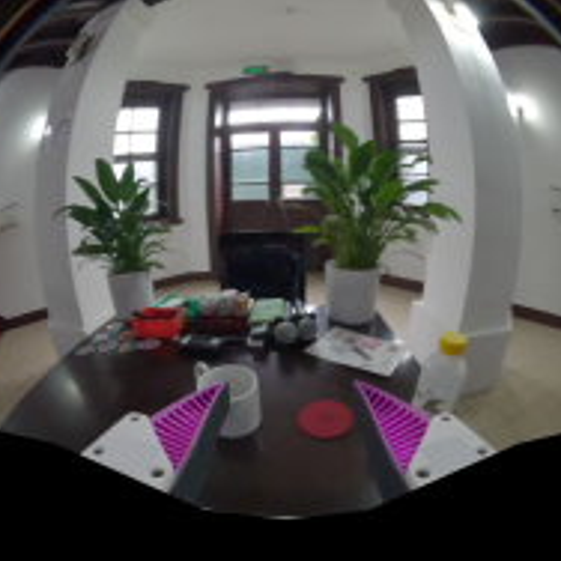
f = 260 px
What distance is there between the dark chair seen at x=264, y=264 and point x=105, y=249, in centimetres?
67
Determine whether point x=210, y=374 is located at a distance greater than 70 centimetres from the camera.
no
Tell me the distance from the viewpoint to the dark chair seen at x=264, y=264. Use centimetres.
115
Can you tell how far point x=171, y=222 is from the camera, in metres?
3.26
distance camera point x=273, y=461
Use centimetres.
30
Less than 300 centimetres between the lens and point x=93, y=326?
yes
